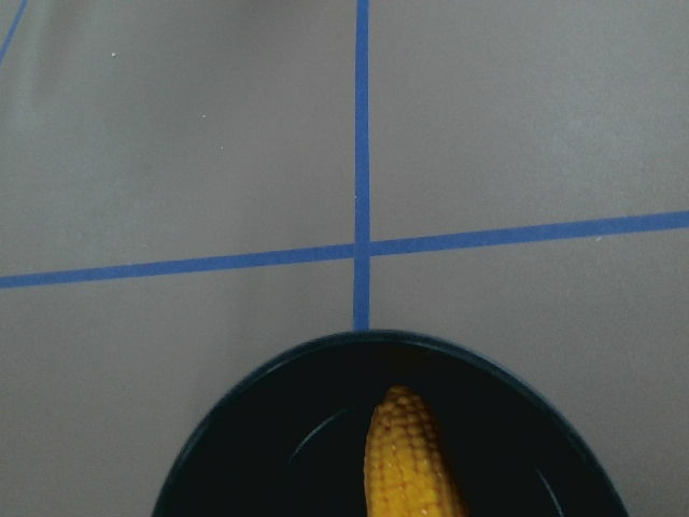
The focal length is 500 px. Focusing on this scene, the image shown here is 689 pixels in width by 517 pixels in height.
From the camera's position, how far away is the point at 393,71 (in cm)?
36.9

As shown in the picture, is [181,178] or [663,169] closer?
[663,169]

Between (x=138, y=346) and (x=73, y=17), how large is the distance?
38.9cm

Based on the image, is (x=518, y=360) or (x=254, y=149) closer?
(x=518, y=360)

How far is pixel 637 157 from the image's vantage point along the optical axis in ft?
0.959

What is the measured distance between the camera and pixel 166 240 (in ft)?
1.182

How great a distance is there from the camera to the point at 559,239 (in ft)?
0.936

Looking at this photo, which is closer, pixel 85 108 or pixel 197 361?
pixel 197 361

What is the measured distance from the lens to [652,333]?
25.3 cm

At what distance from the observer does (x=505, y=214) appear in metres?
0.300

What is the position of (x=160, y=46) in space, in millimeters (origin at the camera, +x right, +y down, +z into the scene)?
(-169, -193, 456)

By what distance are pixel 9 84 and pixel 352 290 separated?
43.9cm

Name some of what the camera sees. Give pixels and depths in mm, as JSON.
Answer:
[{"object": "pot", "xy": [269, 431], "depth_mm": 262}, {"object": "corn", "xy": [409, 464], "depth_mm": 222}]

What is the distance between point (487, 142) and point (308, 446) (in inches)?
8.53

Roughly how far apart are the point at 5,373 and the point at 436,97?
14.20 inches

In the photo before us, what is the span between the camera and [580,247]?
28.0cm

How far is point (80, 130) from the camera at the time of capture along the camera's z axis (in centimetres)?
43.7

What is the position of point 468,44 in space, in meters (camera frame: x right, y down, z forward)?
(0.090, -0.154, 0.361)
